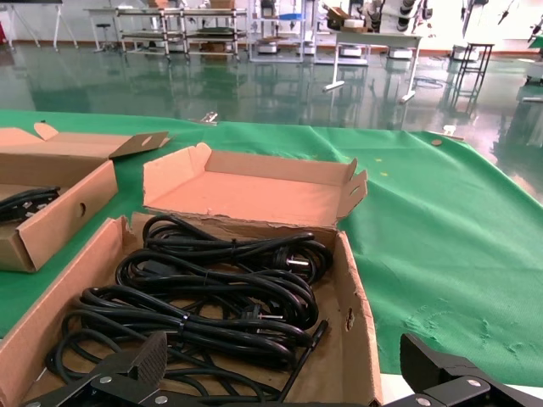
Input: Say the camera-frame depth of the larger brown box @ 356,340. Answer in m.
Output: 0.24 metres
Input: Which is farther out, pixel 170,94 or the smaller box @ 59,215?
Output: pixel 170,94
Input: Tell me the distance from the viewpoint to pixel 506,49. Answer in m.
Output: 4.22 metres
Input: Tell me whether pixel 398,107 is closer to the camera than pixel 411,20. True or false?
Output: false
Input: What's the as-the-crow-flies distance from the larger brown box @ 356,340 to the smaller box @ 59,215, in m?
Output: 0.35 metres
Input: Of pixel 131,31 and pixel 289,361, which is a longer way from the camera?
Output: pixel 131,31
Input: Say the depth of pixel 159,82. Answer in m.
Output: 3.86 metres
